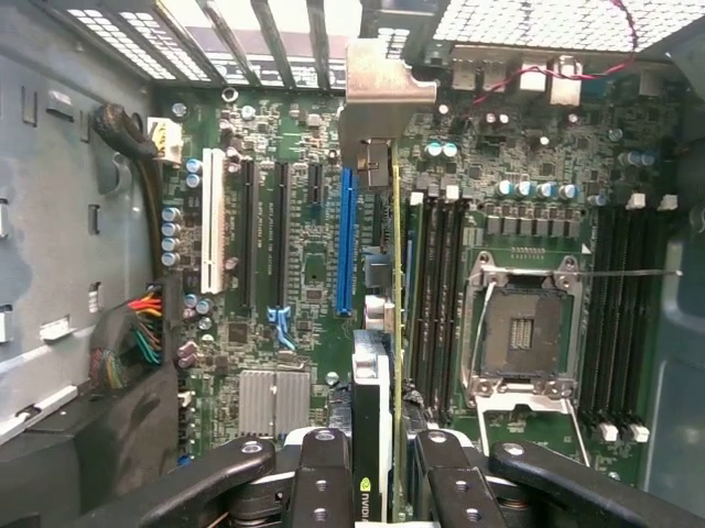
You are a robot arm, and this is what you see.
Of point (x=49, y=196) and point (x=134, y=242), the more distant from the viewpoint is point (x=134, y=242).
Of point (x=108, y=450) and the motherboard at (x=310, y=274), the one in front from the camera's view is point (x=108, y=450).
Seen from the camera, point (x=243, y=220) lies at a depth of twenty-seven centimetres.
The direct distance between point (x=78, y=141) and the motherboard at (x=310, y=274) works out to fourteen centimetres.
